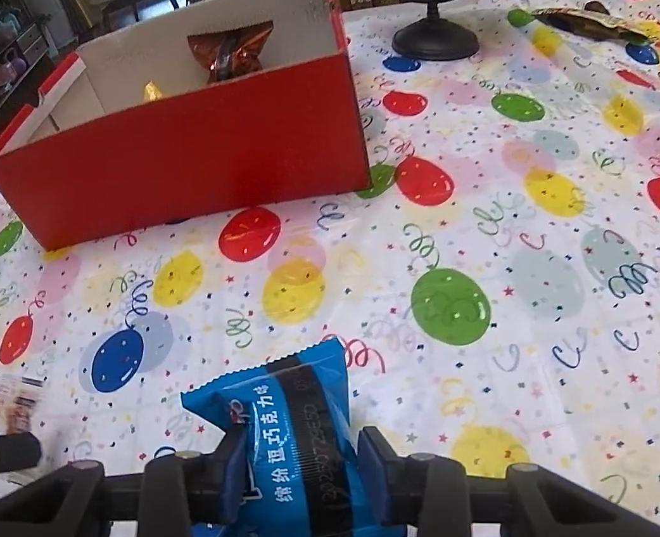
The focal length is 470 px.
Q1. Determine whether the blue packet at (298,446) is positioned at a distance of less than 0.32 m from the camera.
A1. Yes.

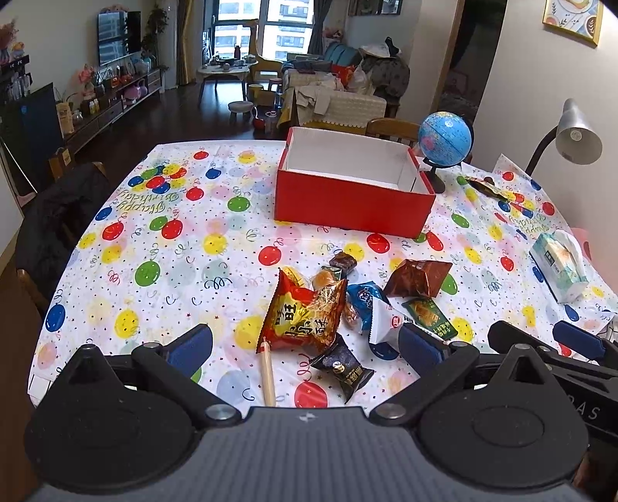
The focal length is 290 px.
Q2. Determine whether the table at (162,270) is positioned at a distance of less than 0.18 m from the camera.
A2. No.

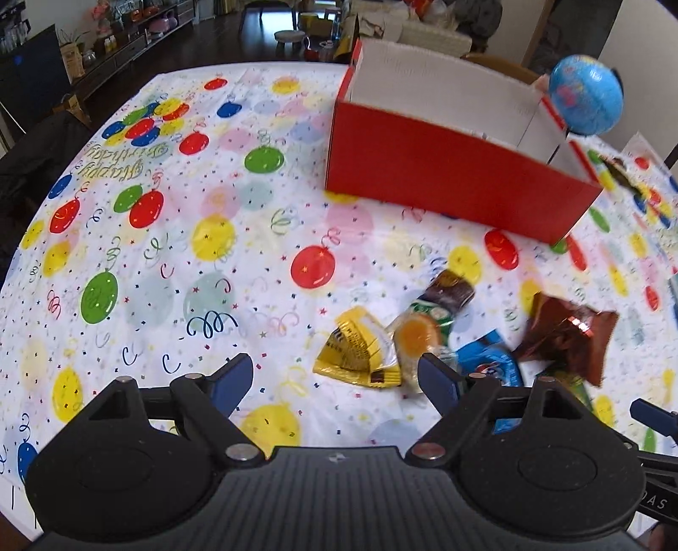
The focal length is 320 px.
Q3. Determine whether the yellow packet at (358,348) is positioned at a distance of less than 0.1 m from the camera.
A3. No.

